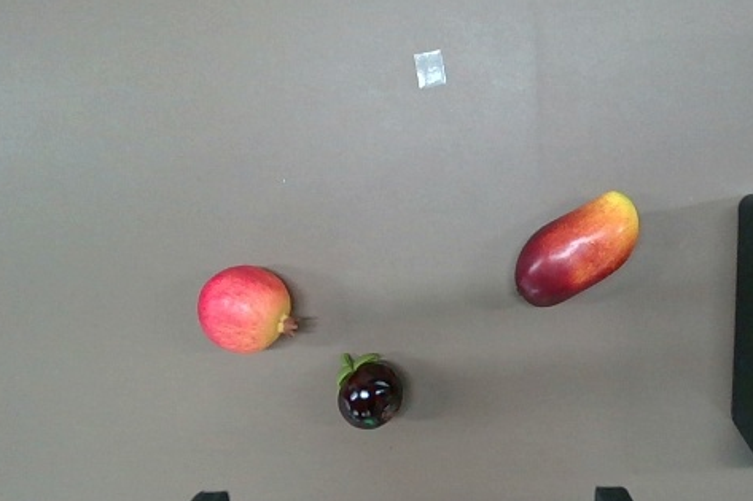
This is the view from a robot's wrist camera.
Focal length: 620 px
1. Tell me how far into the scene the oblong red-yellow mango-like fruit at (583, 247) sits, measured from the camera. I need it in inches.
19.9 inches
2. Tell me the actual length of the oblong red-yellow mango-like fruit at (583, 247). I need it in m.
0.116 metres
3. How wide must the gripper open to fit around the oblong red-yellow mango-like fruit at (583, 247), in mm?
63 millimetres
